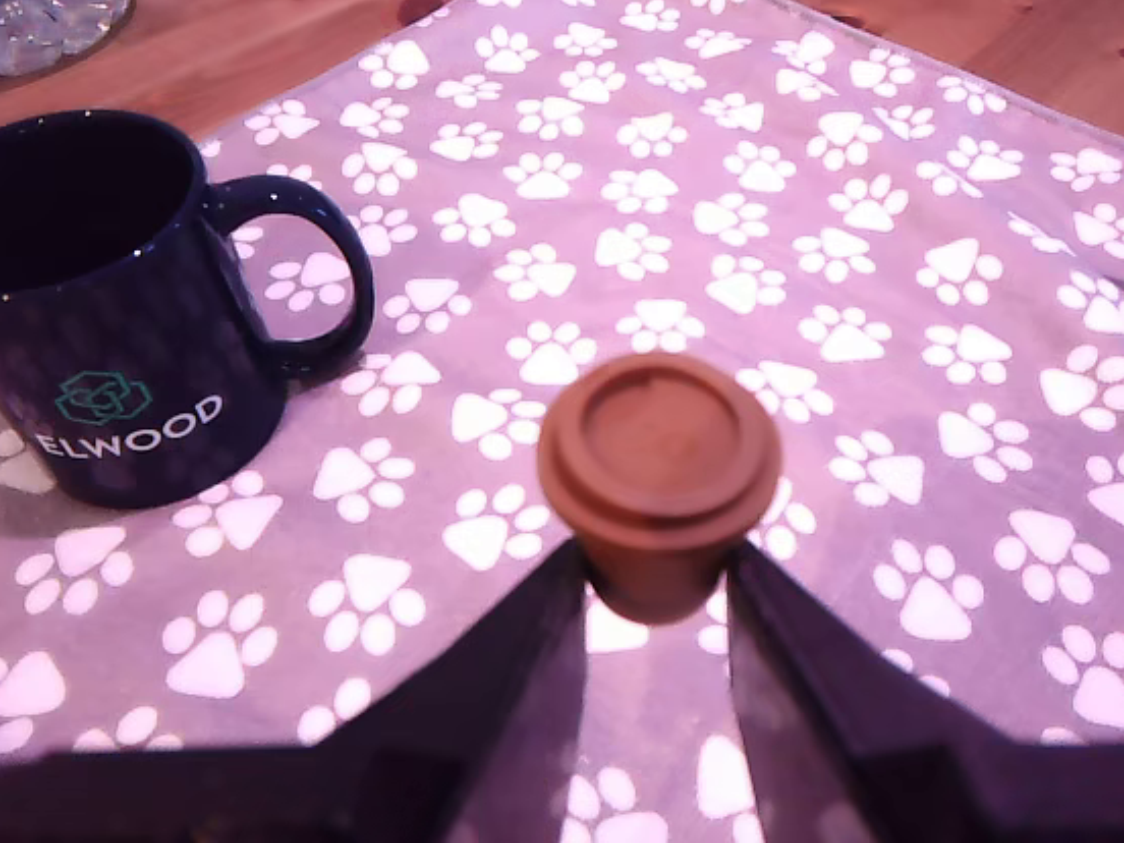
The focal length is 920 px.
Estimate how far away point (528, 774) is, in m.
0.095
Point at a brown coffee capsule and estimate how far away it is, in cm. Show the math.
Pixel: (656, 451)
Endpoints: (549, 413), (740, 538)
Apparent size = sqrt((740 - 549)^2 + (538 - 413)^2) = 228 px
True size: about 2.6 cm
Depth = focal length * true size / apparent size = 920 * 2.6 / 228 = 10.5 cm
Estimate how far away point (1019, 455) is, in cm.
31.7
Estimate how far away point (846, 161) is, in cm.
42.6
